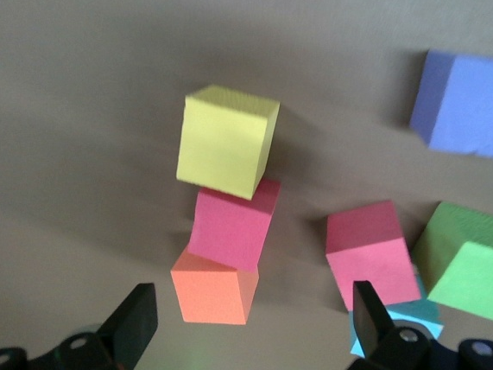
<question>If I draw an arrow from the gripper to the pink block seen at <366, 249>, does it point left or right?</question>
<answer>right</answer>
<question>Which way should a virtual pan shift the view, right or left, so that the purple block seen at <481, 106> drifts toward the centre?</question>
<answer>right</answer>
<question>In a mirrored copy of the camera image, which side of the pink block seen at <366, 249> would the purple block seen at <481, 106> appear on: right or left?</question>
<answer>left</answer>
